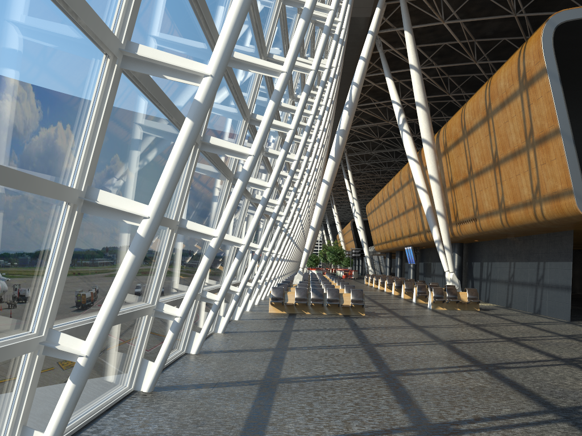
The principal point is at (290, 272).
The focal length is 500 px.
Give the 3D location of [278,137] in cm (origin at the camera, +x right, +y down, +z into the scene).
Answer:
(-36, -382, 1419)

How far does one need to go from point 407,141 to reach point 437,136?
3.38m

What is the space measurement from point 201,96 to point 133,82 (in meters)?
0.93

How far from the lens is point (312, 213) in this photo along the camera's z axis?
38.6 m

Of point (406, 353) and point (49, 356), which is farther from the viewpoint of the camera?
point (406, 353)

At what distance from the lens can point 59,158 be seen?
342 cm

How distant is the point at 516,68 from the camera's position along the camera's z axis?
47.5 feet

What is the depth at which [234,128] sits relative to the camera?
27.6 ft

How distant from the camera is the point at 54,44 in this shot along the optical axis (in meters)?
3.01

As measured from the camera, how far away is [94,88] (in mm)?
3599

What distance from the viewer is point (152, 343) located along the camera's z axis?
7.09m

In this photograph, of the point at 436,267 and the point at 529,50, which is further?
the point at 436,267

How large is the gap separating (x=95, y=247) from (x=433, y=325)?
11963 mm

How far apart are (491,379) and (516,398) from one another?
1.11 m

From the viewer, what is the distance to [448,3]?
95.0ft

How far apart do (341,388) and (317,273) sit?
34263mm

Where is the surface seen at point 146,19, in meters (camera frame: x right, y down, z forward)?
(-1.18, -2.08, 4.11)

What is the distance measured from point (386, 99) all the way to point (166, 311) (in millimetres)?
44922

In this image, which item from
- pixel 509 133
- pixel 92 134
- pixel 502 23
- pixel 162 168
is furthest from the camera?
pixel 502 23

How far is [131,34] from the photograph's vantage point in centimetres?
376

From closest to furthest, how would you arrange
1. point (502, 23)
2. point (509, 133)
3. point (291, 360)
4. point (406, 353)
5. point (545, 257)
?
point (291, 360)
point (406, 353)
point (509, 133)
point (545, 257)
point (502, 23)

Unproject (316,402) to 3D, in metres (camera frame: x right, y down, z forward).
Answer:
(0.32, 1.61, 6.19)

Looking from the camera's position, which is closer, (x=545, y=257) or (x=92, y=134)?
(x=92, y=134)
